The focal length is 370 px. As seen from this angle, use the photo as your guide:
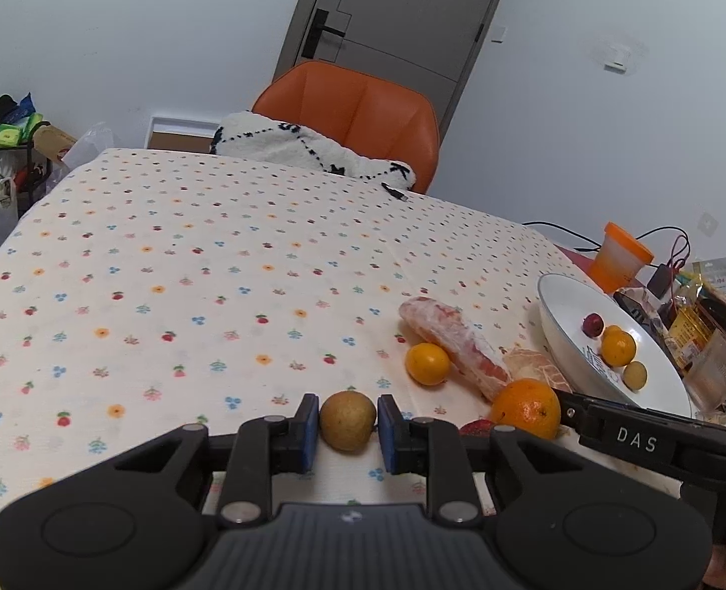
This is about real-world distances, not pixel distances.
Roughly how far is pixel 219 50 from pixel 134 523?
5.486ft

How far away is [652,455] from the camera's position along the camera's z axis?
0.102 meters

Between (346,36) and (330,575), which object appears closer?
(330,575)

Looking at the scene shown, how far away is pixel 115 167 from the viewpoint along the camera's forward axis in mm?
314

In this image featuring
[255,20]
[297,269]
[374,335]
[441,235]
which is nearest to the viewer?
[374,335]

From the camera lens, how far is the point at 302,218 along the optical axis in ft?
1.115

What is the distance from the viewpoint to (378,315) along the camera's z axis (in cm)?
25.3

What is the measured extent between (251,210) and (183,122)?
4.534 ft

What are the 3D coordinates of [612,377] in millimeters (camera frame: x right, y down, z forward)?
(239, 74, 290)

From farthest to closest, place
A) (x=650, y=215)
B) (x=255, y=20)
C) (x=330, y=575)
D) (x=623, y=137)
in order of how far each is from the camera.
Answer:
(x=255, y=20) → (x=623, y=137) → (x=650, y=215) → (x=330, y=575)

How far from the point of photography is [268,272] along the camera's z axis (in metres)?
0.250

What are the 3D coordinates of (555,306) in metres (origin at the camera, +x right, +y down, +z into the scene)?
(0.191, 0.010, 0.334)

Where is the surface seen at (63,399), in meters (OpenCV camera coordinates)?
(-0.132, 0.044, 0.119)

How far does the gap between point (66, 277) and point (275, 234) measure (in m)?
0.169

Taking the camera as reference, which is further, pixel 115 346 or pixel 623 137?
pixel 623 137

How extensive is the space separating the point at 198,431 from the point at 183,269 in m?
0.158

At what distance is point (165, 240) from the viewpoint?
0.239 meters

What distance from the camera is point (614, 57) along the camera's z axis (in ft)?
2.733

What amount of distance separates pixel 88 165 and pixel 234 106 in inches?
51.73

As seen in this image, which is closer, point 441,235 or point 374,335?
point 374,335

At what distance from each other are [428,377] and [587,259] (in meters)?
0.623

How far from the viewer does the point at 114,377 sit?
14.1cm

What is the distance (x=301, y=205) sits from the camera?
1.201ft
